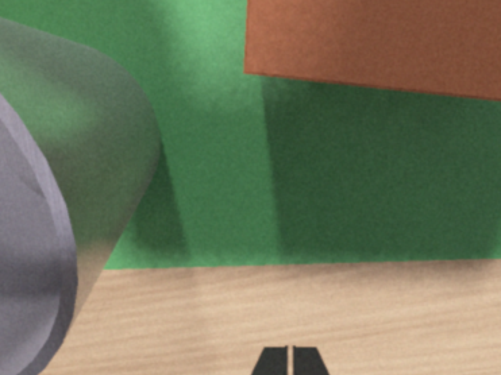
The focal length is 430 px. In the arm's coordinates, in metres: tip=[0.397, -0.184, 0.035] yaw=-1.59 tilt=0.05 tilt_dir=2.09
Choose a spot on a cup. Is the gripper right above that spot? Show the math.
Cup: pixel (4, 207)
Going straight down, the gripper lands at: (296, 255)
Offset right in the picture ≈ -0.105 m
Offset up in the picture ≈ 0.027 m
Picture right, in the arm's axes = (cos(yaw), sin(yaw)) = (cos(-1.59), sin(-1.59)) = (-0.019, -1.000)
Picture up, in the arm's axes = (-sin(yaw), cos(yaw)) = (1.000, -0.019)
Move = offset right × picture right + offset up × picture up = -0.105 × (-0.019, -1.000) + 0.027 × (1.000, -0.019) = (0.029, 0.104) m
Target = tip + move = (0.397, -0.184) + (0.029, 0.104) = (0.426, -0.080) m
Distance to move = √(0.029² + 0.104²) = 0.108 m
Lined up (within 0.02 m)? 0.108 ≥ 0.02, so no
